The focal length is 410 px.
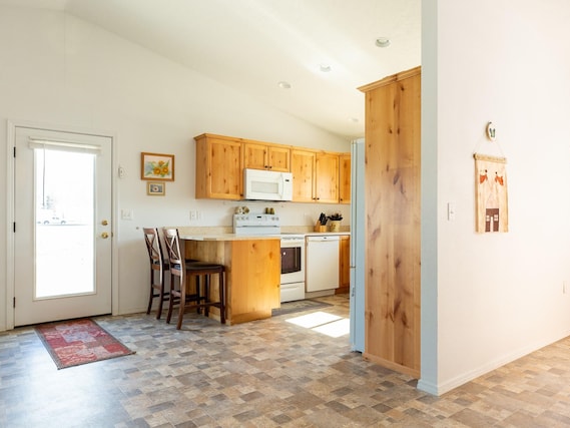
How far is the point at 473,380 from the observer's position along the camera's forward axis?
2685 mm

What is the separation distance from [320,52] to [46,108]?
9.27 ft

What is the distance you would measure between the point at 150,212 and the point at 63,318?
1.41 meters

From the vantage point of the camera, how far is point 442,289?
8.23 feet

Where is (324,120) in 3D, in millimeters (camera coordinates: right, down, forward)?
(570, -1355, 5998)

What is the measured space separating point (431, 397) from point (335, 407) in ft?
1.96

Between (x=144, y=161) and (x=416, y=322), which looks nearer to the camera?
(x=416, y=322)

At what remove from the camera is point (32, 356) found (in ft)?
10.6

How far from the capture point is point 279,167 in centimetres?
562

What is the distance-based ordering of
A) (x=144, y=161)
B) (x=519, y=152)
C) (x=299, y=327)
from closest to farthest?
(x=519, y=152)
(x=299, y=327)
(x=144, y=161)

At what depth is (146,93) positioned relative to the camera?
4856 millimetres

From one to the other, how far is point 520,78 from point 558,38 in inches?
24.8

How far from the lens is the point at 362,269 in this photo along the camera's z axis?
3.23 m

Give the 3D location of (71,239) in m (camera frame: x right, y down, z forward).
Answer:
(-2.24, 0.26, 4.41)

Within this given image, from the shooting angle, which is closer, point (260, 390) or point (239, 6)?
point (260, 390)

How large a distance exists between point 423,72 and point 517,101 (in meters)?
1.10

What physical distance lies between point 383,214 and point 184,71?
3378 mm

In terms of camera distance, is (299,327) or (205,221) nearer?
(299,327)

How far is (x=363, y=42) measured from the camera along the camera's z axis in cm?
373

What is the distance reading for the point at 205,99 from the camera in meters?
5.27

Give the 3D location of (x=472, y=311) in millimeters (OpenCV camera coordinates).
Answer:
(1252, 649, 2726)

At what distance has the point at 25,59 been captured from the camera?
13.6 ft

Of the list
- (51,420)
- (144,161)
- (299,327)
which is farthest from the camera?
(144,161)
